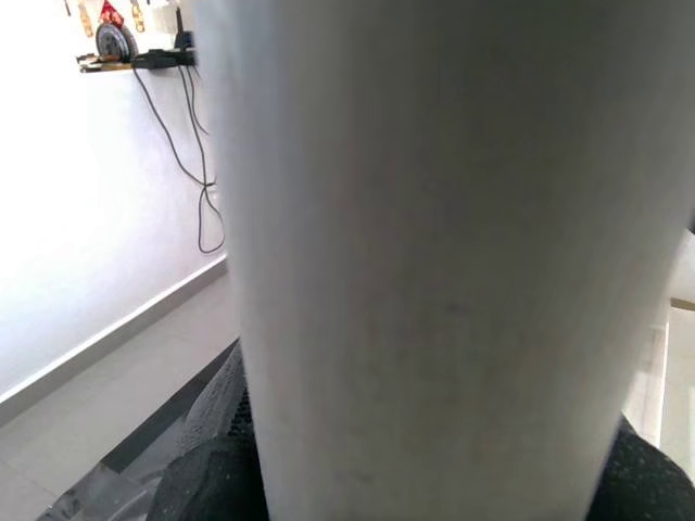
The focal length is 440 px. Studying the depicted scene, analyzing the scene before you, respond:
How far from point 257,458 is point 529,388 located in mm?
41

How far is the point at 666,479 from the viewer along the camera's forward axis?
0.203ft

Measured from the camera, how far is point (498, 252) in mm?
46

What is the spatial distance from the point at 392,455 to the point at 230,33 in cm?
5.3

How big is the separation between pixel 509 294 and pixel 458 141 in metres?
0.017

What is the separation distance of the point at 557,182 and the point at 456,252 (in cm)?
1.2

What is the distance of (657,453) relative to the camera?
0.216 feet

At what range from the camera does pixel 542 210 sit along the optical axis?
0.044 meters

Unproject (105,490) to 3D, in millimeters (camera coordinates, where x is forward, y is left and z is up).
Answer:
(906, 500, -486)

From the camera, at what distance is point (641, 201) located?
0.045m

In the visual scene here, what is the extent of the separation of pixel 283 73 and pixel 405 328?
0.030 m

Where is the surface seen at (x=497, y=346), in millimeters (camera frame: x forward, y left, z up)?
(50, -17, -10)

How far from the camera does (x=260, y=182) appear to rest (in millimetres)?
49

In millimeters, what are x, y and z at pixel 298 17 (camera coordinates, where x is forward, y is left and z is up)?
(41, 5, 22)

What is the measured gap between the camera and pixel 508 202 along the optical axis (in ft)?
0.144

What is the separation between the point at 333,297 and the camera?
51mm

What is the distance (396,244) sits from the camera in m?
0.046
